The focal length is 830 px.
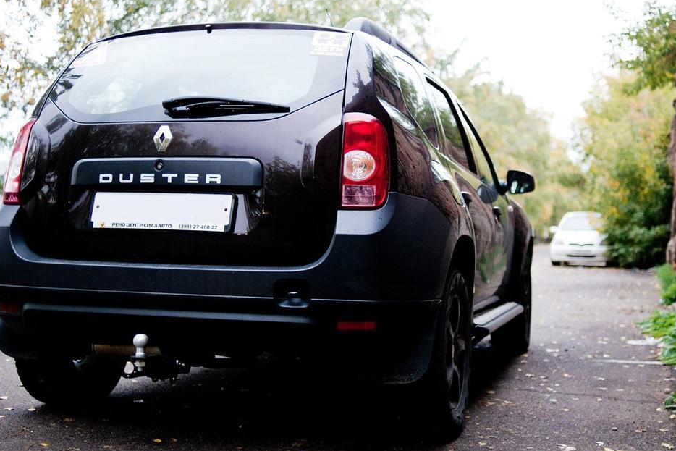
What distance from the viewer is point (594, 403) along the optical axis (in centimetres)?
493

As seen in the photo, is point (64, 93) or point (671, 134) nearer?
point (64, 93)

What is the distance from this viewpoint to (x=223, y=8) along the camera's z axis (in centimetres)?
2528

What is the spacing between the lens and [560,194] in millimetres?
55998

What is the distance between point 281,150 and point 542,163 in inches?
2039

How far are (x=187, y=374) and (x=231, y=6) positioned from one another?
20918 mm

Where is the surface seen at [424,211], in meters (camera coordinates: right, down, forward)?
(0.37, -0.06, 3.50)

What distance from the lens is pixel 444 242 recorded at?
366 cm

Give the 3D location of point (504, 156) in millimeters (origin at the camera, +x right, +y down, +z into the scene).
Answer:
(9068, -3739, 44414)

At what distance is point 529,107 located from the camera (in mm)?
61421

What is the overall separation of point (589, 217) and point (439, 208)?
1903 cm

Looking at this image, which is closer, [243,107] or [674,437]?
[243,107]

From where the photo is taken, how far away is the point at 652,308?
416 inches

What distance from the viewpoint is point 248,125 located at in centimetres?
335

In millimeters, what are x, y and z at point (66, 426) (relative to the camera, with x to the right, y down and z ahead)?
(-1256, 929, 3924)

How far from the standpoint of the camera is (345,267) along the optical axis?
10.4 feet

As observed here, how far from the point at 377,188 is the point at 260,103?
0.61 metres

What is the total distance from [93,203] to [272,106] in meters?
0.85

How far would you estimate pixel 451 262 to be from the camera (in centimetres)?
386

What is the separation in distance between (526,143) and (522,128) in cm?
354

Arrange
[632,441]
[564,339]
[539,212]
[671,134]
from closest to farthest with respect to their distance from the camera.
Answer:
[632,441]
[564,339]
[671,134]
[539,212]

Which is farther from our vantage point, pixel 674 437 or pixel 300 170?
pixel 674 437

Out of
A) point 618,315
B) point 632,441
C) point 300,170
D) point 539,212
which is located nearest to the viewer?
point 300,170
